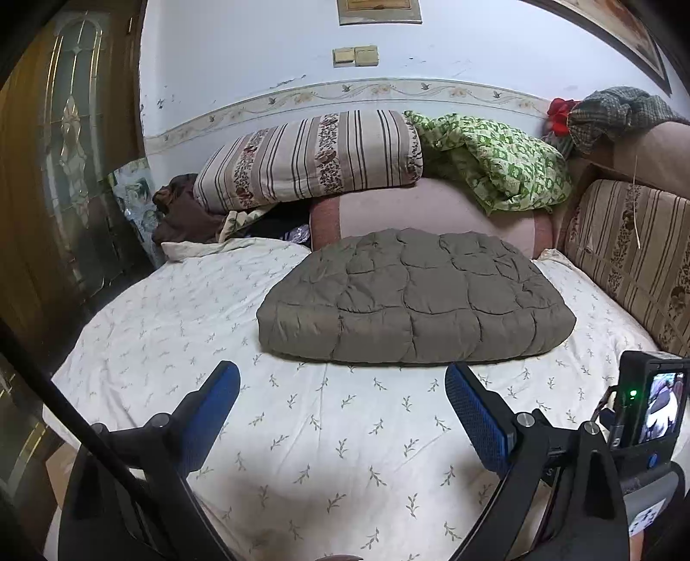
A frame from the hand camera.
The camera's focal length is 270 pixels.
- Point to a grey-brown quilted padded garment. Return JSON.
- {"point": [413, 297]}
